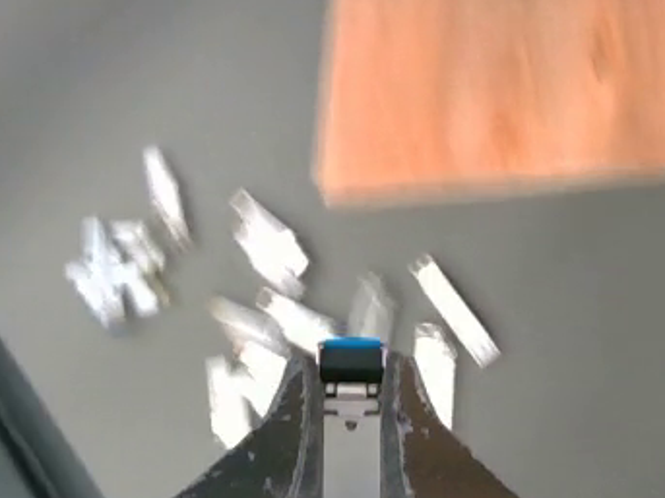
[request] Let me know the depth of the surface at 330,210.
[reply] I'd say 0.457 m.
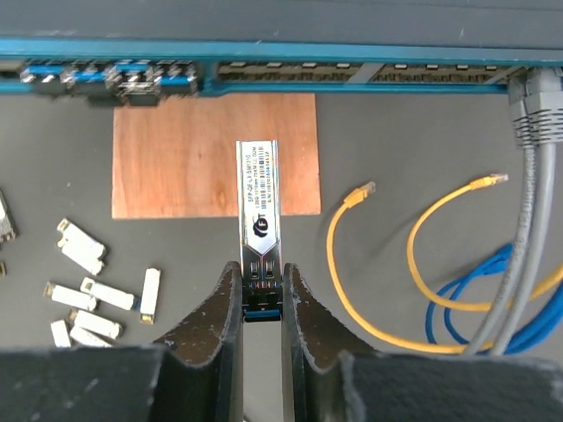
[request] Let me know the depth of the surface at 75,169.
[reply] I'd say 0.410 m.
